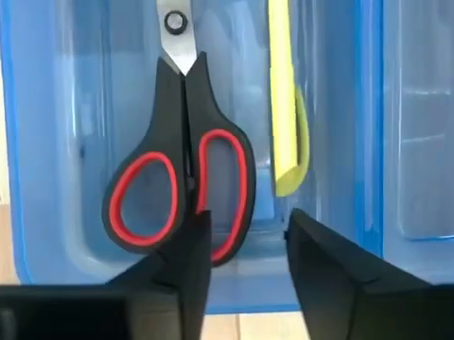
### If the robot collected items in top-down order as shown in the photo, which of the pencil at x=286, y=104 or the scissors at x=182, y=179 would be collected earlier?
the pencil

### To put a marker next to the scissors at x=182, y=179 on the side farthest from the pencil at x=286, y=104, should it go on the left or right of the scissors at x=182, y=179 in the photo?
left

